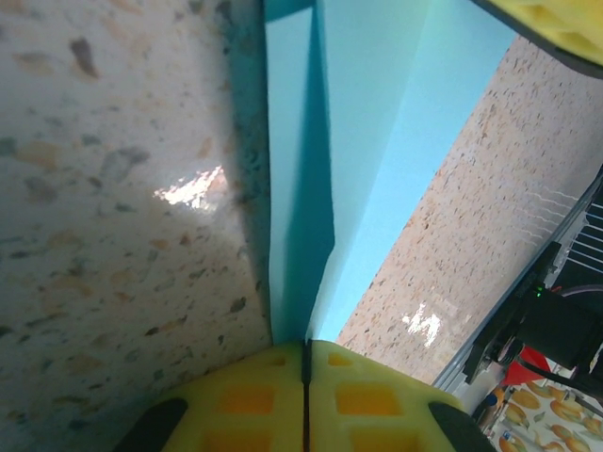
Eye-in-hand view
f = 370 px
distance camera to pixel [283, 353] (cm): 8
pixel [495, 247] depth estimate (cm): 22
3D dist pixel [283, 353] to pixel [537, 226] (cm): 30
